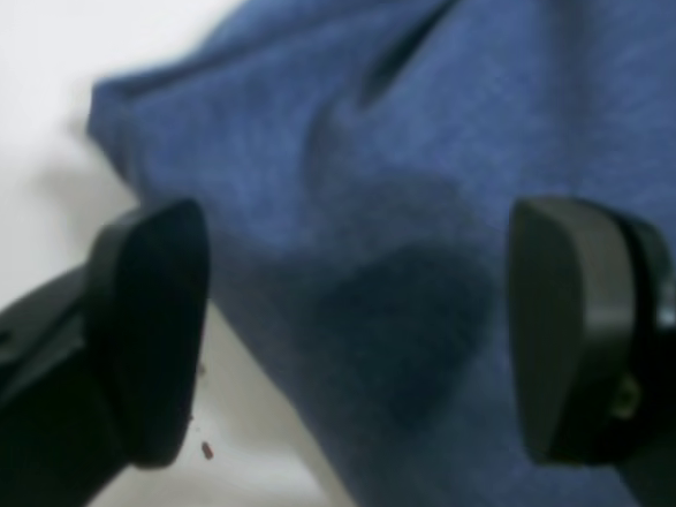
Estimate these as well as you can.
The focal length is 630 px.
I'd like the distance from the camera to the spot at (98, 456). (Unit: millimeters) -> 85 millimetres
How far is the spot at (633, 110) from me, looking through this camera (millimeters)? -> 173 millimetres
If I'm looking through this camera, how far away is the spot at (105, 467) (millimeters)? -> 87 millimetres
Calculate the distance from the spot at (289, 357) to the spot at (341, 375). (Unit: millimeters) -> 15 millimetres
From the spot at (98, 456), how far is the spot at (120, 380) (millimeters)? -> 12 millimetres
